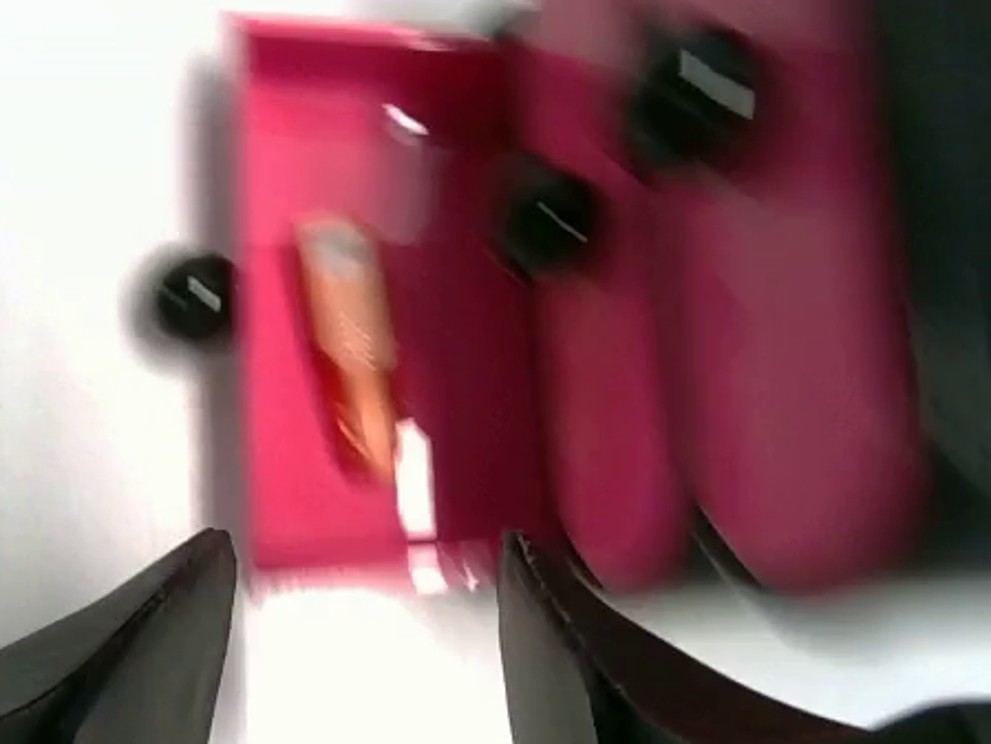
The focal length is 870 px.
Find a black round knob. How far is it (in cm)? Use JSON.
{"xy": [691, 111], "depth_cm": 16.9}
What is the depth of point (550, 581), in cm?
11.9
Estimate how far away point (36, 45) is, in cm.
28.5
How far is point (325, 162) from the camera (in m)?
0.305
